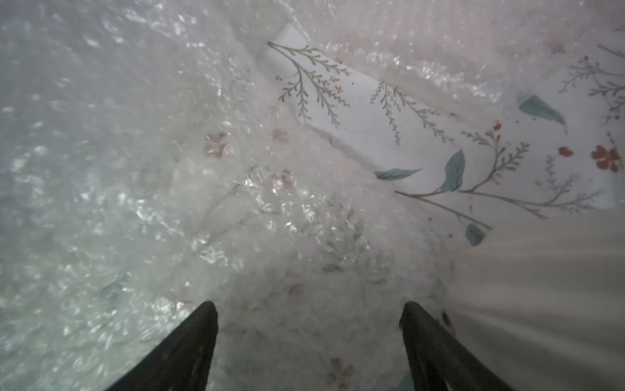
Prompt: Does the end effector have to travel left to line up with the bubble wrap at (174, 200)? Return a boolean.
Response: true

Prompt: Up or down, in the image from the gripper's camera, to point the fingers at the bubble wrap at (174, 200)? Answer in a sentence.
Response: As shown by the wrist cam, the gripper reaches the bubble wrap at (174, 200) in aim by moving up.

Prompt: How much approach distance remains between the fingertips and the bubble wrap at (174, 200)? Answer in a sentence.
Response: Measured along the approach axis, the fingertips are short of the bubble wrap at (174, 200) by 4.6 cm.

